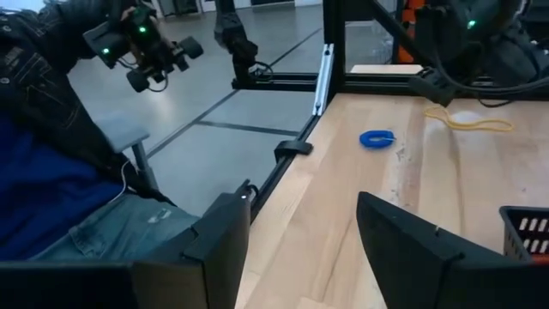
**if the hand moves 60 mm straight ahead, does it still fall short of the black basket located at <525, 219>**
yep

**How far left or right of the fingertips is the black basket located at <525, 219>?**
right 20.9 cm

